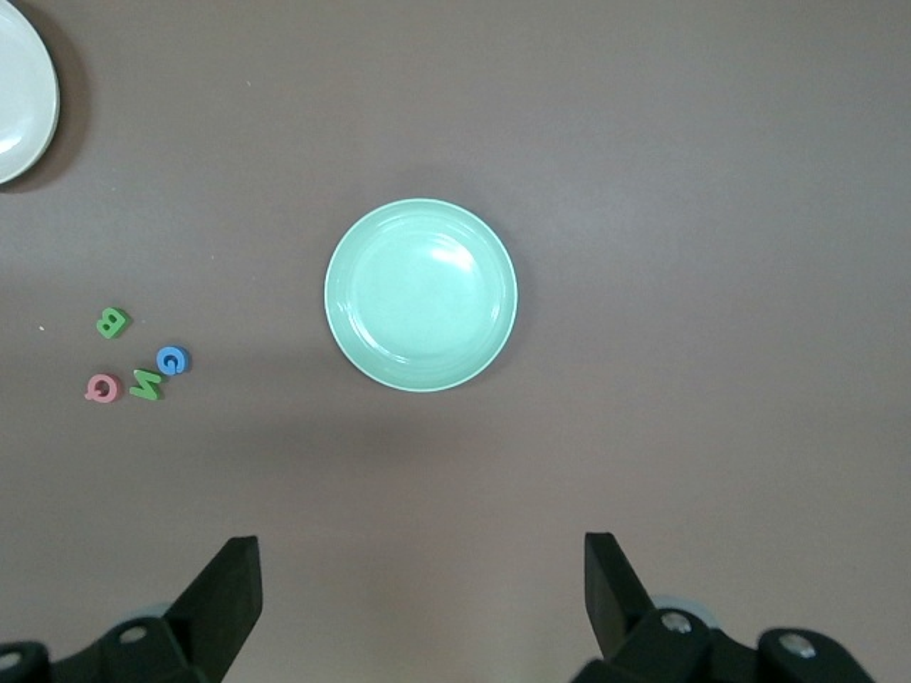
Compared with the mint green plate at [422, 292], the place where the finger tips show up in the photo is lower.
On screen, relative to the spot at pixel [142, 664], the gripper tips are higher.
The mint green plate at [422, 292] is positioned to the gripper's left.
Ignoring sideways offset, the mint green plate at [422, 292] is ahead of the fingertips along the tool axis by 17.1 in.
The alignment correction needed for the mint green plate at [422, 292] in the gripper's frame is 0.9 in to the left and 2.5 in up.
